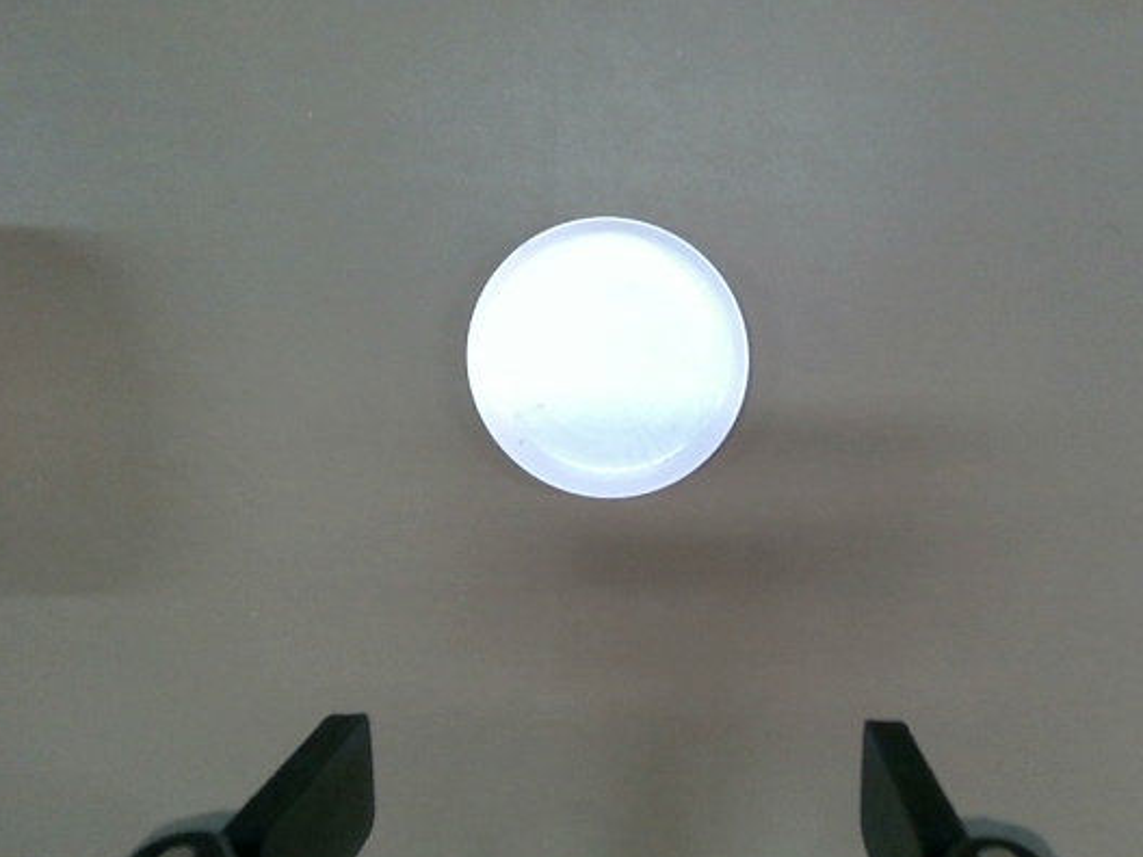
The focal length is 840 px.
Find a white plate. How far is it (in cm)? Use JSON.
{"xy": [607, 360], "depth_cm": 56.0}
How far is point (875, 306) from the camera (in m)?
0.559
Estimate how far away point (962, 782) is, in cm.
62.9
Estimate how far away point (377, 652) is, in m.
0.609
